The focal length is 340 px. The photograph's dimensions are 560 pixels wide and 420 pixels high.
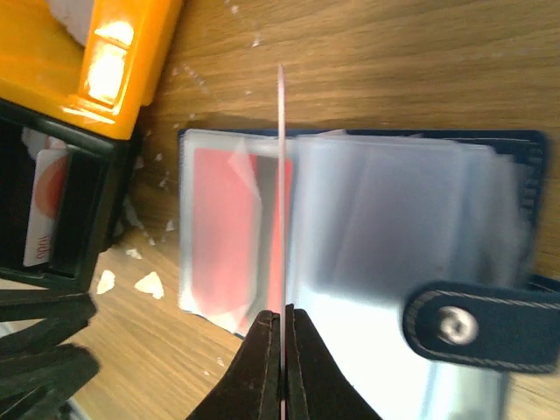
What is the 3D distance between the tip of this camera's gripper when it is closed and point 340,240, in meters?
0.042

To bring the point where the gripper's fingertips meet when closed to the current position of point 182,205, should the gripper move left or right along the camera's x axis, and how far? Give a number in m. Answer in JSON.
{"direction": "left", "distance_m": 0.052}

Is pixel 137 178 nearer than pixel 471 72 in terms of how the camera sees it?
No

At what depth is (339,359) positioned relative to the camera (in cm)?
13.1

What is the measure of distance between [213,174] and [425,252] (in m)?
0.099

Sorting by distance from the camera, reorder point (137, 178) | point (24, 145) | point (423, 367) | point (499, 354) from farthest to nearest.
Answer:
point (24, 145) > point (137, 178) > point (423, 367) > point (499, 354)

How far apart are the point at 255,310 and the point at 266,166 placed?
67mm

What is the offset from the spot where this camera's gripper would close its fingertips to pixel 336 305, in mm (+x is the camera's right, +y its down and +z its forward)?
(20, 3, 33)

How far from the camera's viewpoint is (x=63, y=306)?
13.8 centimetres

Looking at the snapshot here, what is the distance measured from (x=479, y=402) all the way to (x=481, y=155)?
76 millimetres

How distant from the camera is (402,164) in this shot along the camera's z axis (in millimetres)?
108

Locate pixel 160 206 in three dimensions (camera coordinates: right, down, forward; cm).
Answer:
(-7.5, -0.3, 21.2)

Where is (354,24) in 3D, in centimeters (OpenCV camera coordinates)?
(2.7, -6.8, 12.4)

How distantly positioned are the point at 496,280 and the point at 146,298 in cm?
21.0

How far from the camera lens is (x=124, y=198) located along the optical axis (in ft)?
0.767

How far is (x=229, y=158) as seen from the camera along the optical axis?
15.5 cm

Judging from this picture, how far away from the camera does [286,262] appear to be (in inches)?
5.56

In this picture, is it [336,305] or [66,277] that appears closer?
[336,305]

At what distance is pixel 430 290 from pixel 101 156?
0.548 ft

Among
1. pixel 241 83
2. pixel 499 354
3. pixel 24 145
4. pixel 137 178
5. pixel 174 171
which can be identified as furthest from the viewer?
pixel 24 145

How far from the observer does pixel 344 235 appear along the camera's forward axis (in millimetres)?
124

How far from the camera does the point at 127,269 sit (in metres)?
0.246

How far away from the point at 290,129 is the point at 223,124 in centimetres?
4.2

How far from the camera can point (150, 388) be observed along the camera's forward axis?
0.245 m

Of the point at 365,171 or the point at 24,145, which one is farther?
the point at 24,145

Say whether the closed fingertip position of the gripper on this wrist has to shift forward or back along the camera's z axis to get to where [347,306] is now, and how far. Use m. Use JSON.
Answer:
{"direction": "forward", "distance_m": 0.030}

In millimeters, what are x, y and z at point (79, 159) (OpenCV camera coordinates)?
(-107, -27, 179)
